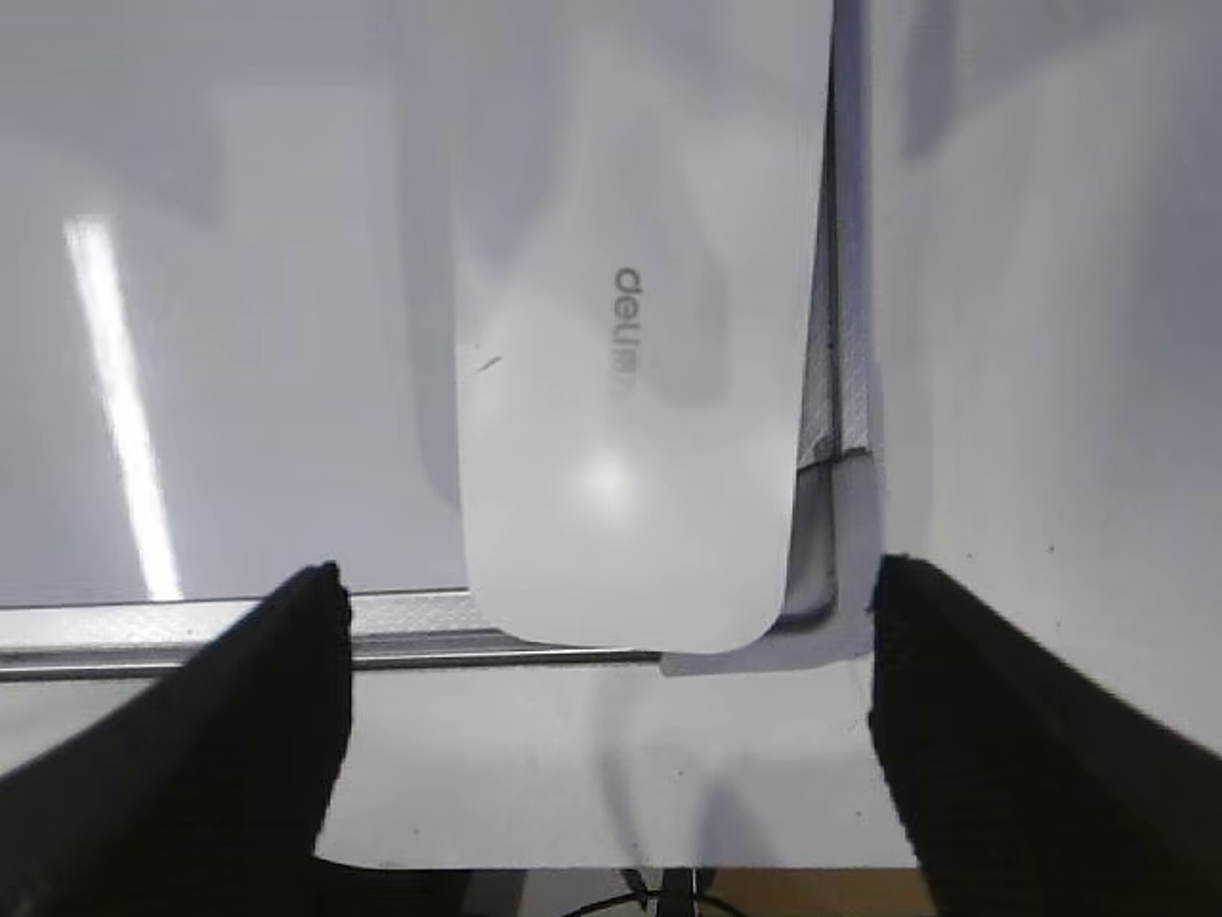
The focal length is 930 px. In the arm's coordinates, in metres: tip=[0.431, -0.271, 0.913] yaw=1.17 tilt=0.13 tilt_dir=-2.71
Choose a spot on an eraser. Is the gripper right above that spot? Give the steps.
Eraser: pixel (631, 325)
Going straight down, the gripper lands at: (631, 458)
Error right in the image ≈ 0.000 m
Error up in the image ≈ 0.025 m
Image right, in the arm's axes = (cos(yaw), sin(yaw)) = (cos(1.17), sin(1.17)) = (0.390, 0.921)
Image up, in the arm's axes = (-sin(yaw), cos(yaw)) = (-0.921, 0.390)
Move = error right · image right + error up · image up = 0.000 · (0.390, 0.921) + 0.025 · (-0.921, 0.390) = (-0.023, 0.010) m
Goal = tip + move = (0.431, -0.271) + (-0.023, 0.010) = (0.408, -0.261) m
Distance to move = √((-0.023)² + 0.010²) = 0.025 m
Lined up (within 0.02 m)? 0.025 ≥ 0.02, so no
